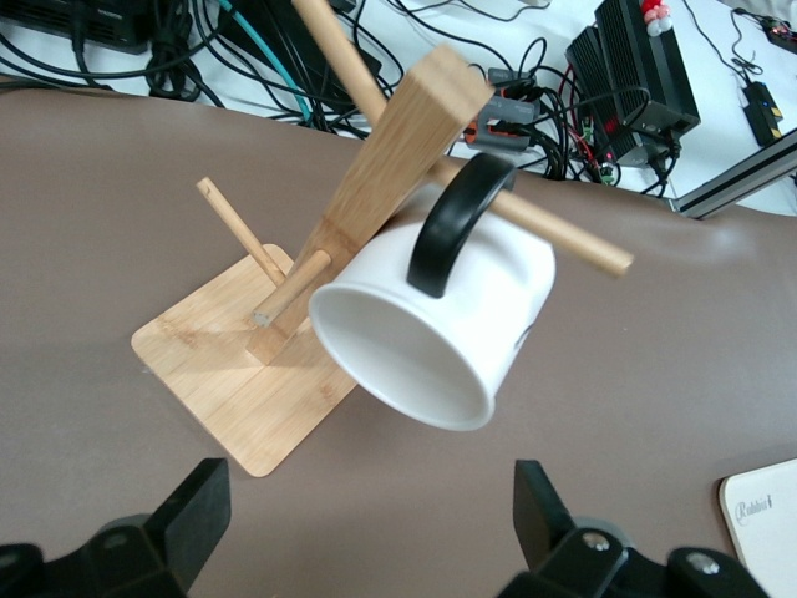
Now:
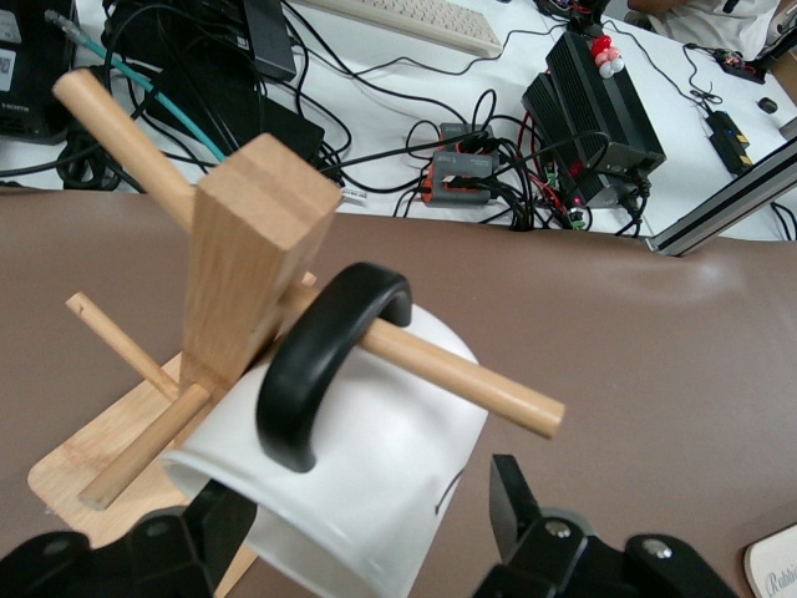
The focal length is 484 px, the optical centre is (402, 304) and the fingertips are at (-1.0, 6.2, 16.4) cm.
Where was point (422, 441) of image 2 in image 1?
[512, 289]
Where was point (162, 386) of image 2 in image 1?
[265, 265]
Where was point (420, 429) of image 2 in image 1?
[511, 280]
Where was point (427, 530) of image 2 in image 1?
[507, 358]
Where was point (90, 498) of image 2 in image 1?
[262, 314]
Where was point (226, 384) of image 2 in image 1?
[353, 247]
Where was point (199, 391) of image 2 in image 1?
[324, 256]
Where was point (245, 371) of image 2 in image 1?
[375, 236]
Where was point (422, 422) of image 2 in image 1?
[513, 277]
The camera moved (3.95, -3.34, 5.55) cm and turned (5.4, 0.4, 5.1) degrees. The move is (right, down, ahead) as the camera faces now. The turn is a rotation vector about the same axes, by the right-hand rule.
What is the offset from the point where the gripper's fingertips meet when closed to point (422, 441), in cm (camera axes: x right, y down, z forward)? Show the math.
Match in image 1: (512, 289)
Lens distortion: small
With the camera's turn undone = (512, 289) rotated by (-5.4, -0.4, -5.1) degrees = (509, 325)
Parallax in y = 325 − 441 = -116 px
Pixels from centre = 325 − 304 = 21 px
Depth = (focal length × move down − pixels from centre × move ahead) / parallax = (484 × (-3.34) − 21 × 5.55) / (-116) = (-1616.56 − 116.55) / (-116) = -1733.11 / (-116) = 14.9 cm
Right of the camera = (x − centre x) × depth / focal length = (422 − 402) × 14.9 / 484 = 0.6 cm
Down from the camera = (y − centre y) × depth / focal length = (441 − 304) × 14.9 / 484 = 4.2 cm
Offset = (right, down, depth) − fingertips = (0.6, 4.2, 14.9) − (-1.0, 6.2, 16.4) = (1.6, -2.0, -1.5) cm
Between the fingers? no
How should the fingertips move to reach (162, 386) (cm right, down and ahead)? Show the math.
Match in image 1: (265, 265)
Lens distortion: small
With the camera's turn undone = (265, 265) rotated by (-5.4, -0.4, -5.1) degrees = (261, 323)
Parallax in x = 261 − 162 = 99 px
Pixels from centre = 261 − 402 = -141 px
Depth = (focal length × move right − pixels from centre × move ahead) / parallax = (484 × 3.95 − (-141) × 5.55) / 99 = (1911.8 − (-782.55)) / 99 = 2694.35 / 99 = 27.2 cm
Right of the camera = (x − centre x) × depth / focal length = (162 − 402) × 27.2 / 484 = -13.5 cm
Down from the camera = (y − centre y) × depth / focal length = (386 − 304) × 27.2 / 484 = 4.6 cm
Offset = (right, down, depth) − fingertips = (-13.5, 4.6, 27.2) − (-1.0, 6.2, 16.4) = (-12.5, -1.6, 10.8) cm
Between the fingers? no
